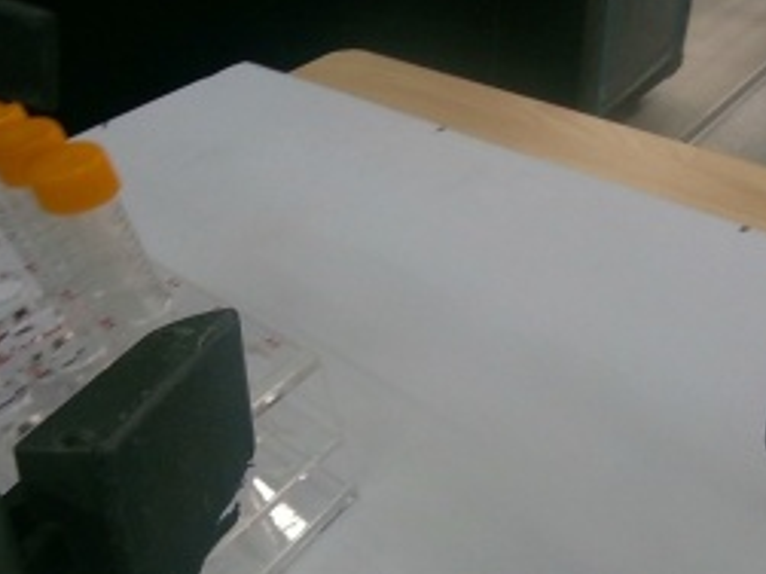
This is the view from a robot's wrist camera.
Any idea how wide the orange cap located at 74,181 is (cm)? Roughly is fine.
2
